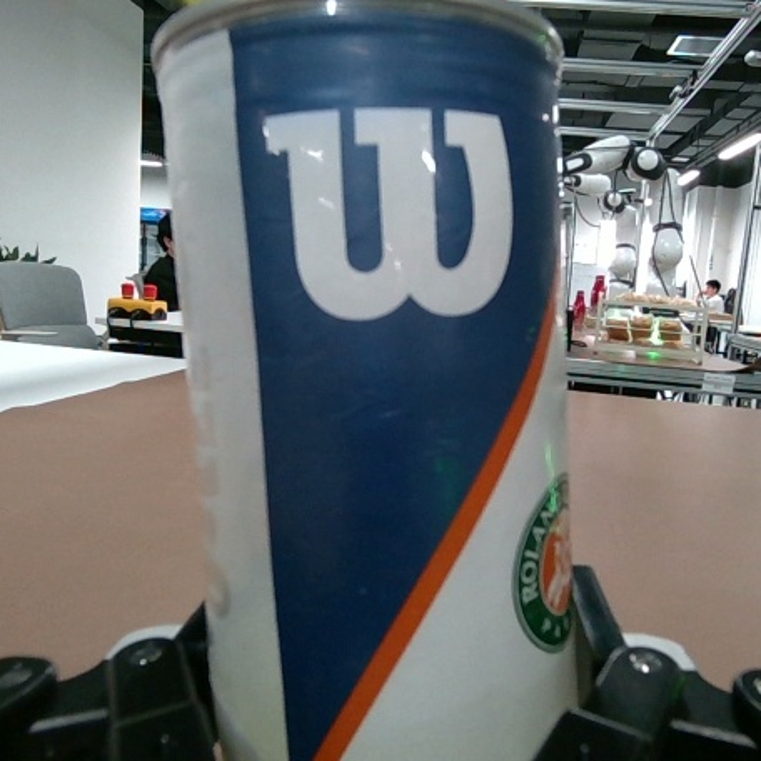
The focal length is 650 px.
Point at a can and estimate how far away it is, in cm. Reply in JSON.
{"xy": [361, 119], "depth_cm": 8.2}
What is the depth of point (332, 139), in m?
0.082
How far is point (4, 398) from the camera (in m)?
0.765
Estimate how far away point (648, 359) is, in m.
1.879
